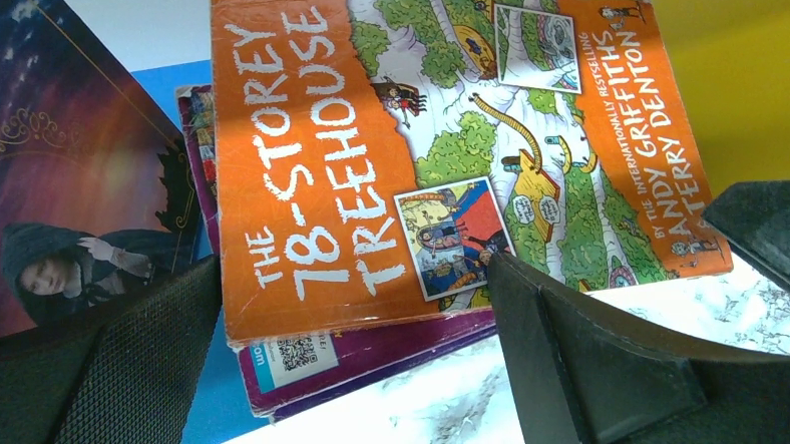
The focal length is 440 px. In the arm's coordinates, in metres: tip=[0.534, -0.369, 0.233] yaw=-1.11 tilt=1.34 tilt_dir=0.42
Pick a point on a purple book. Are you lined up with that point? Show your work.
Purple book: at (304, 371)
Spot straight below the gripper: (357, 263)
Gap right in the image ≈ -0.015 m
Gap up in the image ≈ -0.034 m
Image right, in the arm's axes = (cos(yaw), sin(yaw)) = (cos(-1.11), sin(-1.11)) = (0.445, -0.896)
Image up, in the arm's axes = (-sin(yaw), cos(yaw)) = (0.896, 0.445)
Move = gap right · image right + gap up · image up = -0.015 · (0.445, -0.896) + (-0.034) · (0.896, 0.445) = (-0.037, -0.002) m
New position = tip + move = (0.534, -0.369) + (-0.037, -0.002) = (0.497, -0.371) m
Distance to move = √((-0.037)² + (-0.002)²) = 0.037 m
Lined up (within 0.02 m)? 0.037 ≥ 0.02, so no
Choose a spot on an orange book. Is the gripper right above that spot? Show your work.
Orange book: at (454, 128)
Spot straight below the gripper: (357, 263)
Gap right in the image ≈ 0.033 m
Gap up in the image ≈ 0.049 m
Image right, in the arm's axes = (cos(yaw), sin(yaw)) = (cos(-1.11), sin(-1.11)) = (0.445, -0.896)
Image up, in the arm's axes = (-sin(yaw), cos(yaw)) = (0.896, 0.445)
Move = gap right · image right + gap up · image up = 0.033 · (0.445, -0.896) + 0.049 · (0.896, 0.445) = (0.059, -0.008) m
New position = tip + move = (0.534, -0.369) + (0.059, -0.008) = (0.593, -0.377) m
Distance to move = √(0.059² + (-0.008)²) = 0.060 m
Lined up (within 0.02 m)? 0.060 ≥ 0.02, so no
